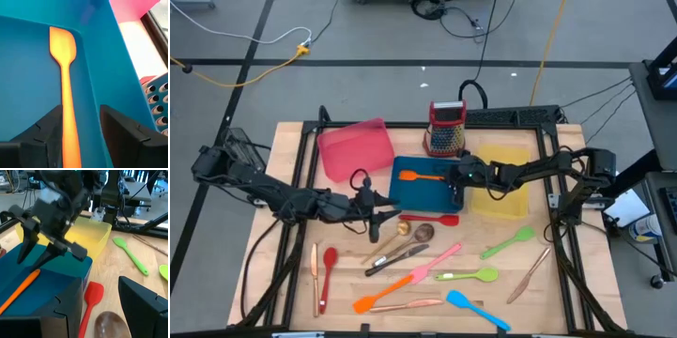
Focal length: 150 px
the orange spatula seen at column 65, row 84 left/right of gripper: Left
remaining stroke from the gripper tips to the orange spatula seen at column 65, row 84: 7.6 cm
